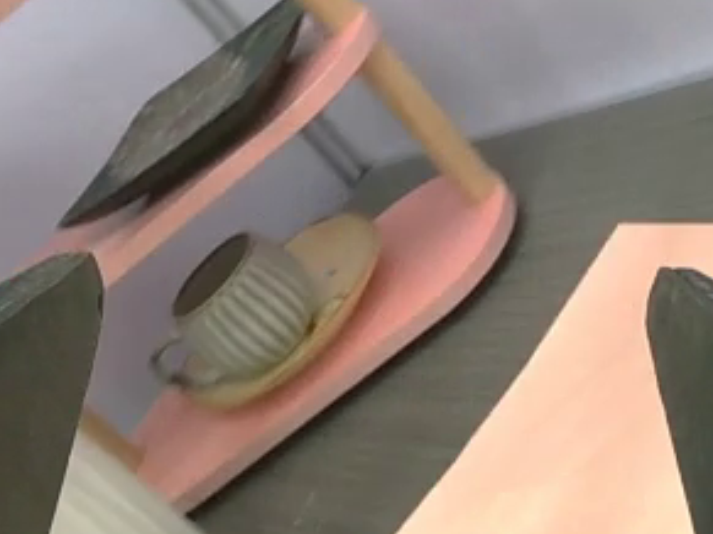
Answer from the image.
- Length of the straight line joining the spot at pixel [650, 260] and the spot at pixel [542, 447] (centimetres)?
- 13.2 cm
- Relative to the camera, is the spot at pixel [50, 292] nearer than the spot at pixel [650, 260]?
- yep
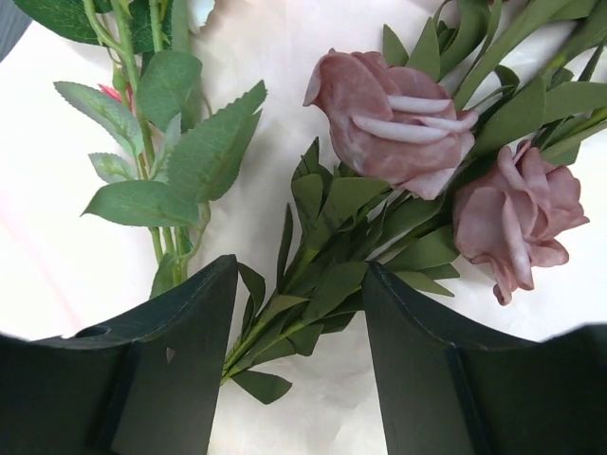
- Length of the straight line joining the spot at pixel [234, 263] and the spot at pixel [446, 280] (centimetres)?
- 8.7 cm
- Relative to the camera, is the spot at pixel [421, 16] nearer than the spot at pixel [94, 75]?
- yep
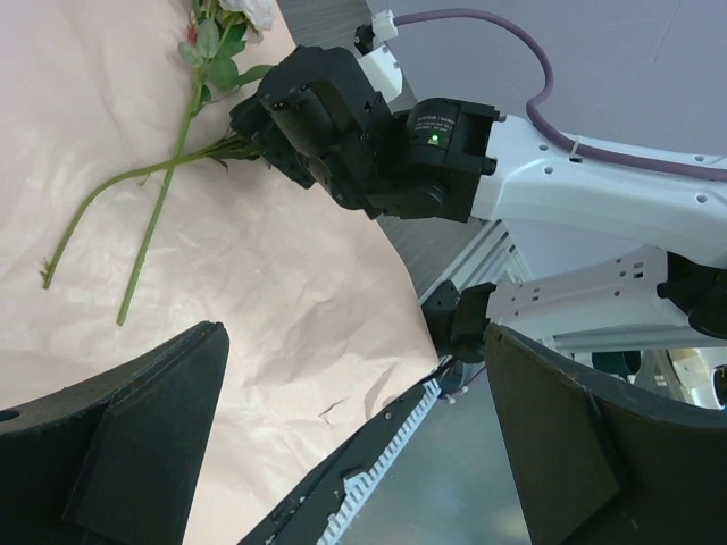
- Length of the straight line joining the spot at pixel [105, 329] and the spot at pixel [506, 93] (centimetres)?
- 62.3 cm
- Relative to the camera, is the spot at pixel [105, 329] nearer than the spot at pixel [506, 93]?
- yep
